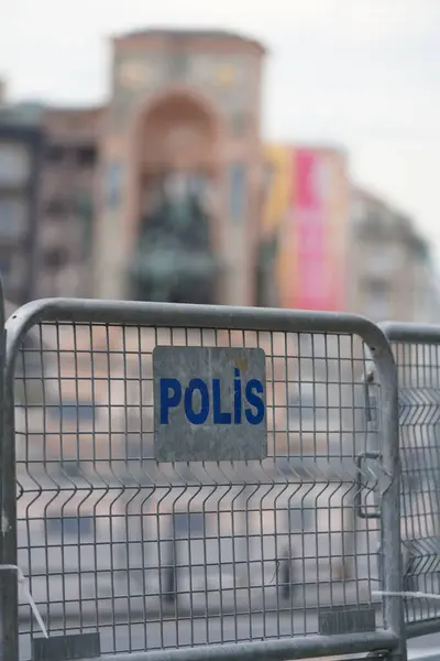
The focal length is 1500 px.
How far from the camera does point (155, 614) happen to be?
432cm

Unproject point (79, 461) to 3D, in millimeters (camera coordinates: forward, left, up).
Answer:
(4184, 391, -363)

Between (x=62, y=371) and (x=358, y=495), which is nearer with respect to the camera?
(x=62, y=371)

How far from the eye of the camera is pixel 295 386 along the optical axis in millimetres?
4691

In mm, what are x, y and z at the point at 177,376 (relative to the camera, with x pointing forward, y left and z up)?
(4371, 123, -133)

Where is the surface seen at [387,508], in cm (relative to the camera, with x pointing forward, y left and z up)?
(488, -54, -58)

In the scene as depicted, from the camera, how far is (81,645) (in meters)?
4.10

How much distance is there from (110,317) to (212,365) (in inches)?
14.8

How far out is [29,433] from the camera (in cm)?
405

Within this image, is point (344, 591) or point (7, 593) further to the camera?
point (344, 591)

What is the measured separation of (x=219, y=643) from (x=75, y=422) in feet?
2.68

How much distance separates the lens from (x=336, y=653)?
466 cm

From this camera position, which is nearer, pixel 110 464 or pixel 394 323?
pixel 110 464

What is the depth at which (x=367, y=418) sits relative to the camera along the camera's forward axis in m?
4.93

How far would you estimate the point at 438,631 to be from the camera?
17.2 ft

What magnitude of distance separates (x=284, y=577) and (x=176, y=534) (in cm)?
46

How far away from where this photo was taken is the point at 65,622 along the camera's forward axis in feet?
13.5

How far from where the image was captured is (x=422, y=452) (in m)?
5.29

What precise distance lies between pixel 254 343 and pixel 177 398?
1.13ft

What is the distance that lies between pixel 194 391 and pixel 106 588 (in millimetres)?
628

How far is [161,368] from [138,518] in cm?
44
